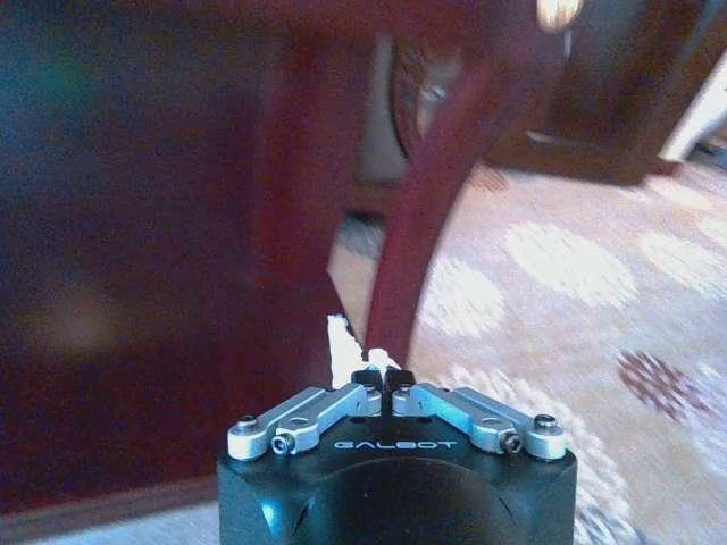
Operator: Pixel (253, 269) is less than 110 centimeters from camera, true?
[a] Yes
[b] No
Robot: [a] Yes
